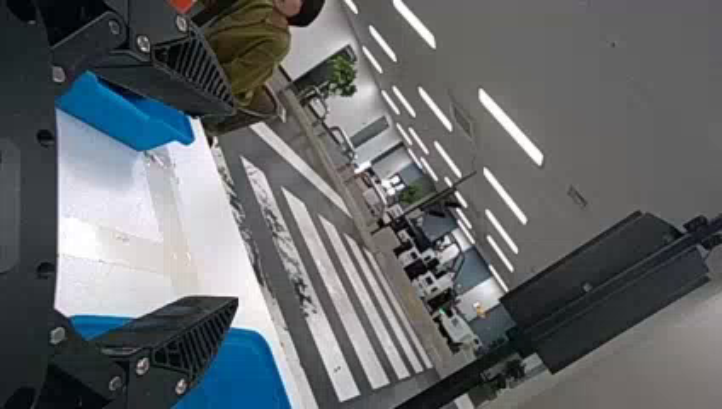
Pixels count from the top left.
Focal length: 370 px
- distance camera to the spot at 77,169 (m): 0.42
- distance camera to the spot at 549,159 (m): 4.27
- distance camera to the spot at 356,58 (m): 7.18
